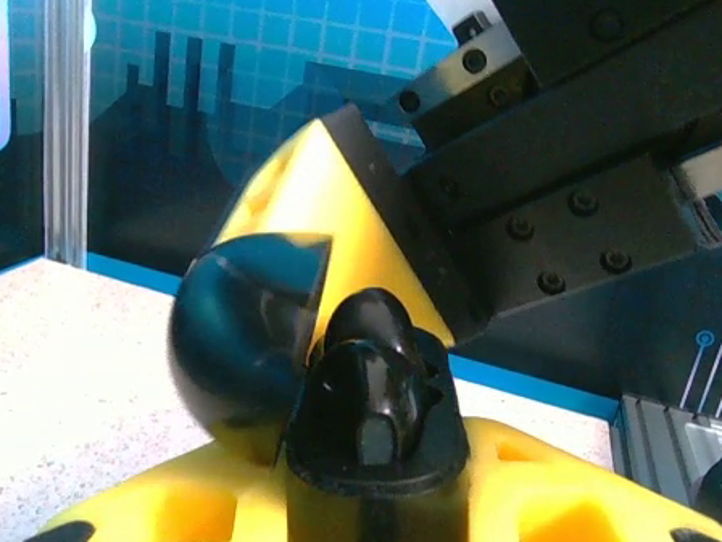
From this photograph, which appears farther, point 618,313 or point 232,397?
point 618,313

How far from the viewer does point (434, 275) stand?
5.58 inches

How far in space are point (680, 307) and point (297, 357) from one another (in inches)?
26.40

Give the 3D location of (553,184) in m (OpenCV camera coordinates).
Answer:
(0.042, -0.019, 0.136)

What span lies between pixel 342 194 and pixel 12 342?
603mm

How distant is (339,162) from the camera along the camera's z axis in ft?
0.424

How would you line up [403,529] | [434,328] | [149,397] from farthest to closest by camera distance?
1. [149,397]
2. [434,328]
3. [403,529]

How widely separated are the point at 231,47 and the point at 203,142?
0.395ft

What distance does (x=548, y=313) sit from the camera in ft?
2.281

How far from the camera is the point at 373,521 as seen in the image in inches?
2.43

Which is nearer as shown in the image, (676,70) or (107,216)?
(676,70)

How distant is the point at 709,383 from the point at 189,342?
2.347ft

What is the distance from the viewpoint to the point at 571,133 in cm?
12.9

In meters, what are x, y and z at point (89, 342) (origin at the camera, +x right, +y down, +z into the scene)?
(-0.274, 0.072, 0.642)

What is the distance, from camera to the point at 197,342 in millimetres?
73

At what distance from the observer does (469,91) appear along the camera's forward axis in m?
0.145

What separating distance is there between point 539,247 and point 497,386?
1.912ft

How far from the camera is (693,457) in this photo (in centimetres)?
60.2

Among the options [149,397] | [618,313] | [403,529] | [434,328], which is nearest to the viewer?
[403,529]

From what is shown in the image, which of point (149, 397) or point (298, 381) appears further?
point (149, 397)

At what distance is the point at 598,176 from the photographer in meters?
0.127

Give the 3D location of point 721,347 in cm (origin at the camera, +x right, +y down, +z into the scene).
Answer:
(37.5, 7.9, 64.9)
